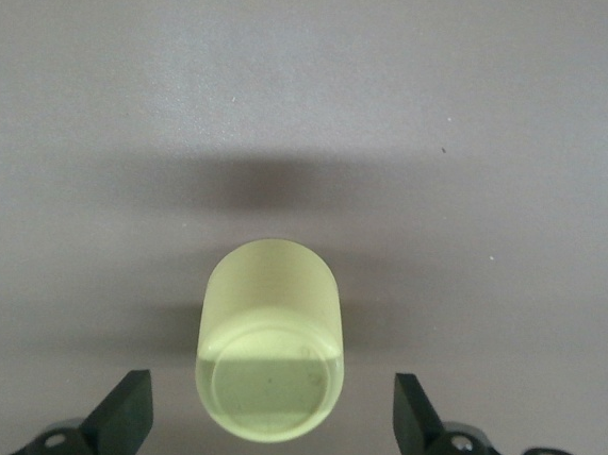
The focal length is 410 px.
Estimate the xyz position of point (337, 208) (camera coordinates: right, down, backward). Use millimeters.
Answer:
(18, -10, -229)

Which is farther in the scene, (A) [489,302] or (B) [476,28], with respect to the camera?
(A) [489,302]

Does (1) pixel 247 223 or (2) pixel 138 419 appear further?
(1) pixel 247 223

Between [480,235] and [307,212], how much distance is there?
0.332ft

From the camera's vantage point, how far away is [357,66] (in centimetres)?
21.7

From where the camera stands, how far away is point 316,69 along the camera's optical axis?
0.216 m

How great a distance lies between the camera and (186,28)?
0.208 metres

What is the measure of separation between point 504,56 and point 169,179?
191 mm

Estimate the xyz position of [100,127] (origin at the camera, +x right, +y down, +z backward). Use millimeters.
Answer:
(-106, -52, -214)

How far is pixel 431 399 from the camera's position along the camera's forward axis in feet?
0.830

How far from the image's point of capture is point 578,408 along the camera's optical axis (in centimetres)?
26.0

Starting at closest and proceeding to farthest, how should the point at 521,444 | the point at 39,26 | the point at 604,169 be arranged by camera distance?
the point at 39,26 < the point at 604,169 < the point at 521,444

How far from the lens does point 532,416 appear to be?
259 millimetres

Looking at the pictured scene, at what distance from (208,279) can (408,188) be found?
123 millimetres

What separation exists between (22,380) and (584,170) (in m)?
0.344

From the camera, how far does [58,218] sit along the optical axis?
220mm

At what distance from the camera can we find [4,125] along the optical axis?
211 mm

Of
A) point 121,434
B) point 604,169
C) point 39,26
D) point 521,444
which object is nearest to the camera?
point 121,434

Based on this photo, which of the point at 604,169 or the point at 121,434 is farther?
the point at 604,169

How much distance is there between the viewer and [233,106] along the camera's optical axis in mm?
216

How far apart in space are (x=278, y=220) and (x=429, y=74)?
0.113m

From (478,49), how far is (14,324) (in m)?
0.296

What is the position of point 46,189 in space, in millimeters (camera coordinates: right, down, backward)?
(-137, -20, -217)
